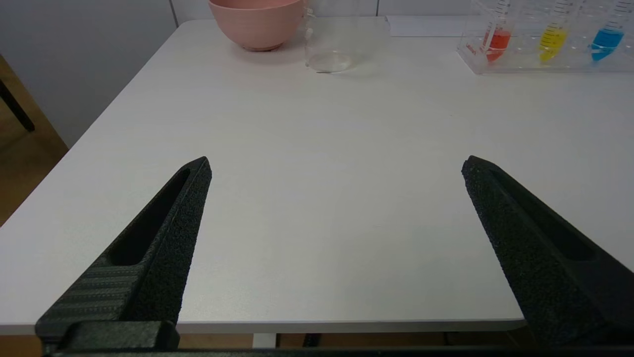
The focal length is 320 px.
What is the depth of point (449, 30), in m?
0.54
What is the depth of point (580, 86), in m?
0.41
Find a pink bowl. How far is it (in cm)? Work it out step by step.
Location: (258, 23)
Endpoints: (218, 25), (298, 25)
Span in pixels = 298 - 218 = 80 px
Actual span ~ 11.9 cm
Distance = focal length * actual span / span in pixels = 320 * 11.9 / 80 = 47.6 cm
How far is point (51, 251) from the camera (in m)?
0.25
